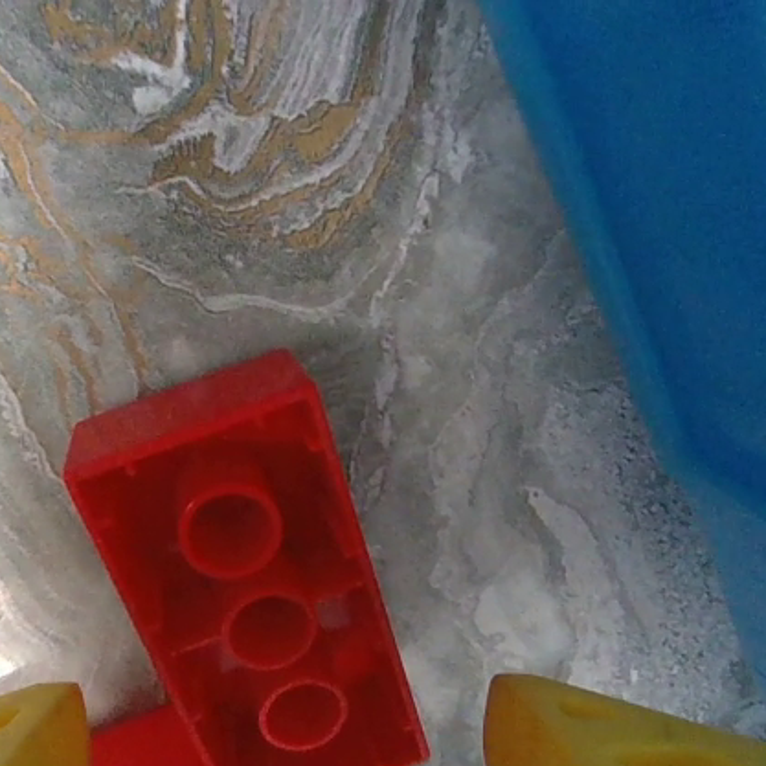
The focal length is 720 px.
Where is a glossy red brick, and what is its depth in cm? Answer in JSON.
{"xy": [210, 495], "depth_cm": 8.8}
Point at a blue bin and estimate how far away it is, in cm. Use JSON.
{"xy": [695, 123], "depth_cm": 6.0}
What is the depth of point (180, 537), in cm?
9.0
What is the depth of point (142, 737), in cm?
11.5
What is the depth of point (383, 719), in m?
0.109
